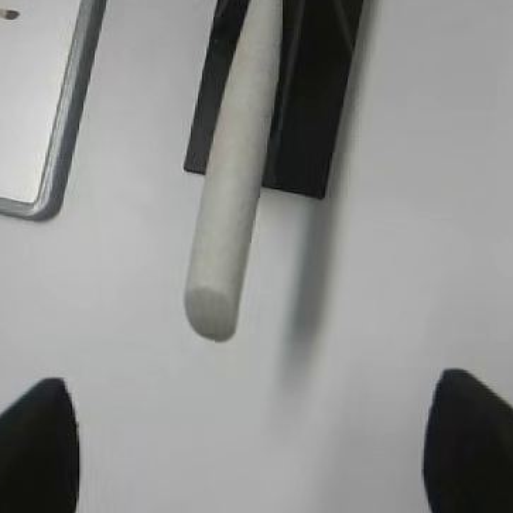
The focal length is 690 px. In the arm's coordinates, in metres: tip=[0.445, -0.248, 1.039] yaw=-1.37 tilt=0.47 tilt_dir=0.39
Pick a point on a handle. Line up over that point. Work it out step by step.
Handle: pixel (236, 163)
Spot straight below the gripper: (292, 347)
Error right in the picture ≈ -0.014 m
Error up in the picture ≈ 0.070 m
Picture right, in the arm's axes = (cos(yaw), sin(yaw)) = (cos(-1.37), sin(-1.37)) = (0.199, -0.980)
Picture up, in the arm's axes = (-sin(yaw), cos(yaw)) = (0.980, 0.199)
Move = error right * picture right + error up * picture up = -0.014 * (0.199, -0.980) + 0.070 * (0.980, 0.199) = (0.066, 0.028) m
Target = tip + move = (0.445, -0.248) + (0.066, 0.028) = (0.511, -0.220) m
Length of the move = sqrt(0.066^2 + 0.028^2) = 0.072 m
Lined up before moving (within 0.02 m)? 0.072 >= 0.02, so no
